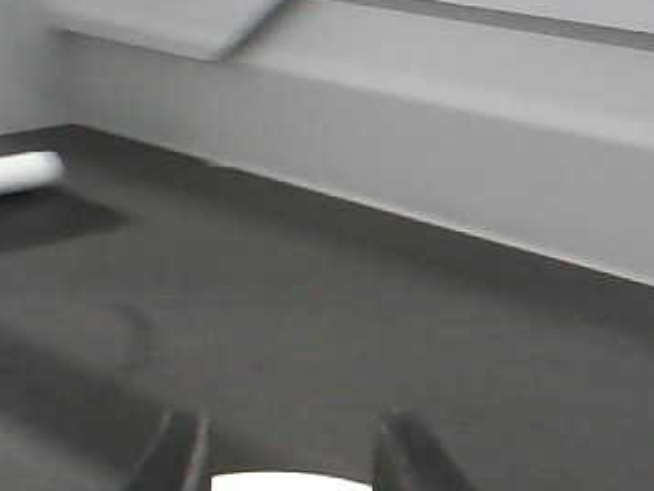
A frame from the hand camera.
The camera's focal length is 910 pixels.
(1) How much farther from the camera is the point at column 640, row 399 than the point at column 165, row 486?
[1] 23in [2] 13in [3] 4in [4] 7in
Solution: [1] 23in
(2) Can you measure the point at column 497, row 332 to the point at column 640, row 399?
[1] 19in [2] 5in [3] 10in
Solution: [2] 5in
(3) Can you tell how far the point at column 504, row 134 is from the camera?
[1] 37in [2] 24in [3] 15in
Solution: [1] 37in
(4) What's the range from the camera to the point at column 497, row 332?
[1] 30in [2] 14in
Solution: [1] 30in
(5) How far is the point at column 649, row 447 from where the picture was taken?
[1] 24in [2] 11in
Solution: [1] 24in
